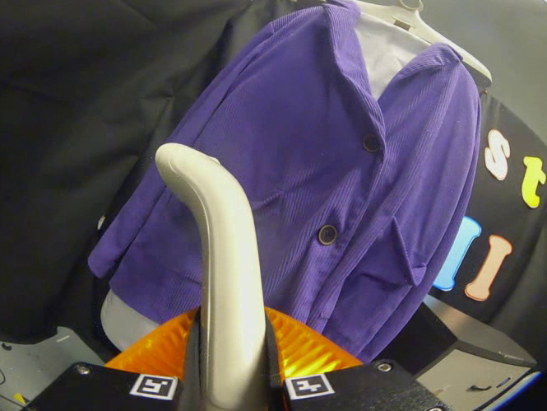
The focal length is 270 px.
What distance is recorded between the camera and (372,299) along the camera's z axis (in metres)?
0.272

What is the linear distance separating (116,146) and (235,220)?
71.9 centimetres

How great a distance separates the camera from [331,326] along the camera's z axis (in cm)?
27.8

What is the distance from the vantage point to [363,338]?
274 millimetres

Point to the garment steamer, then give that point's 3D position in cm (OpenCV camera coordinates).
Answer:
[224,273], at (-2.2, 3.7, 12.1)

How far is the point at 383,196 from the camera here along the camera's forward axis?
0.274m

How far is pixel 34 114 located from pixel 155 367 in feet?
2.408

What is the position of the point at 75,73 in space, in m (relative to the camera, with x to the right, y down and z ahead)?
(-0.500, -0.394, 0.476)

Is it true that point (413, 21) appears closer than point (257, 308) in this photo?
No

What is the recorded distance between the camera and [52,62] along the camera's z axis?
401 mm

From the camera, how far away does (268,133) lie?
299 millimetres

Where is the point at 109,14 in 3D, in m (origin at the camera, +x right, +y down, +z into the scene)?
(-0.415, -0.596, 0.442)

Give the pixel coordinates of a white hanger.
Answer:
(414, 18)

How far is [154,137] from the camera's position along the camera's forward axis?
0.760 m

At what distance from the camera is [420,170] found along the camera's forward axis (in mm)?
277

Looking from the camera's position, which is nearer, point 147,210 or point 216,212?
point 216,212

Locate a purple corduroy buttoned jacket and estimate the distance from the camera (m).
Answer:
[323,183], 0.288 m

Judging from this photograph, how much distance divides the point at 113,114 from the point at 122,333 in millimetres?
665

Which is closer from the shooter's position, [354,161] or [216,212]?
[216,212]

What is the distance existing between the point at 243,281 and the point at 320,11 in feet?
1.322
